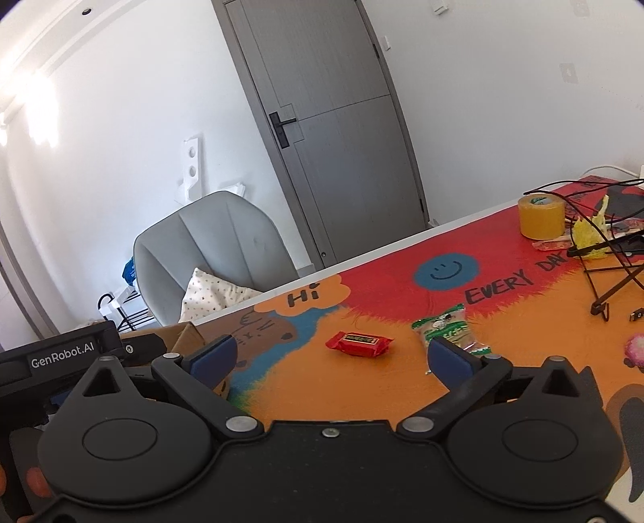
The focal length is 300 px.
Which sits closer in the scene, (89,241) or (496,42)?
(496,42)

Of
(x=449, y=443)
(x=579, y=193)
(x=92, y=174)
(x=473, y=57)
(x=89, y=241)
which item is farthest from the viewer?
(x=89, y=241)

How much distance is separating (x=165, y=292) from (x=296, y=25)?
1613 mm

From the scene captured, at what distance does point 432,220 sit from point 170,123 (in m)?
1.77

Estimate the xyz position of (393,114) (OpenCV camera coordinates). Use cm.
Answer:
(38.4, -92.2, 164.5)

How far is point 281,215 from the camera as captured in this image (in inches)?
71.73

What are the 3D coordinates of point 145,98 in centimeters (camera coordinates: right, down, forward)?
(-113.8, -102.2, 137.1)

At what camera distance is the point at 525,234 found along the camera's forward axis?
0.38 meters

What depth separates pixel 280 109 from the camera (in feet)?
5.09

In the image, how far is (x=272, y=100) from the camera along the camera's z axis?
4.991 ft

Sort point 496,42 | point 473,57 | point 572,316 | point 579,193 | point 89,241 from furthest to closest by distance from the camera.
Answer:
point 89,241
point 473,57
point 496,42
point 579,193
point 572,316

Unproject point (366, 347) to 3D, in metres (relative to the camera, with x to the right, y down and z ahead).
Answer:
(0.035, 0.081, 0.291)

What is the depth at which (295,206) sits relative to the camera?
180.2 centimetres

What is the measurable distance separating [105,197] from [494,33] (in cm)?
225.2

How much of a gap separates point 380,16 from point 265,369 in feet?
5.77

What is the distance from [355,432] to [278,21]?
6.404 ft

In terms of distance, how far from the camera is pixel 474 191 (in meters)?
1.23

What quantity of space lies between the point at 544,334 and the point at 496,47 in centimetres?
89.6

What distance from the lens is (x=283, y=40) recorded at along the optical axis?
136.9 cm

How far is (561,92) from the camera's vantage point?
0.50 m

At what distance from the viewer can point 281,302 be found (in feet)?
1.51

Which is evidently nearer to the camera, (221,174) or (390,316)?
(390,316)

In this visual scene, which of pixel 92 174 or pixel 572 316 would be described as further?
pixel 92 174
